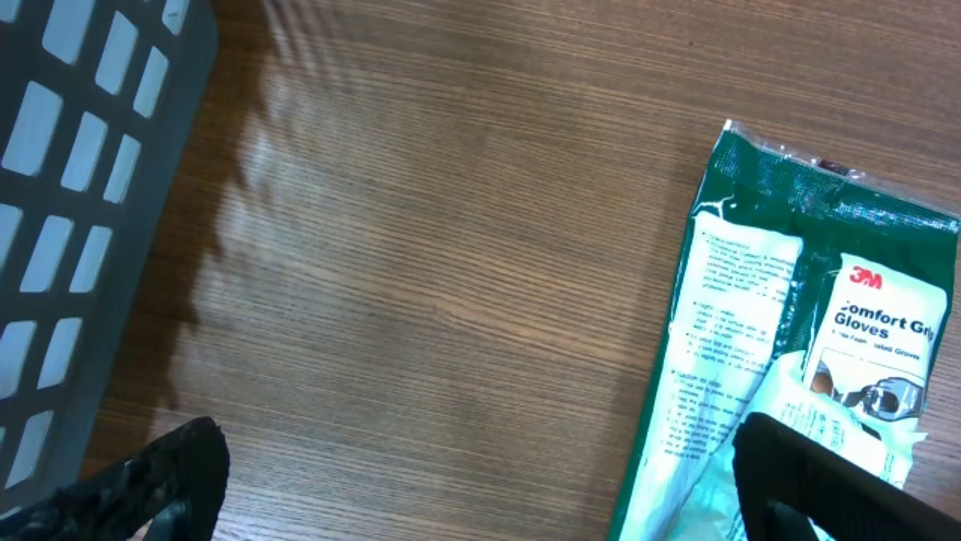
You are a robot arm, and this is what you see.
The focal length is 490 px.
Question: Estimate the sideways and vertical offset of the grey plastic basket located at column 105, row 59 from the gripper's line of sight. Give it in cm. Answer in JSON. Use signs: + is right and up.
Answer: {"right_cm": -12.8, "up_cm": 6.5}

Question: Tell me the sideways distance I'd have to cover to line up with the green glove package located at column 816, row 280. Give it in cm. Answer in JSON. Use signs: + is right.
Answer: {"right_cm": 16.0}

Question: The green glove package: still ahead of the fingertips after they advance 20 cm in the direction they face? Answer in JSON.
Answer: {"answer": false}

Question: What is the depth gap between the gripper fingertips and the grey plastic basket, along the approach direction only in cm? Answer in JSON.
Answer: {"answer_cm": 10.9}

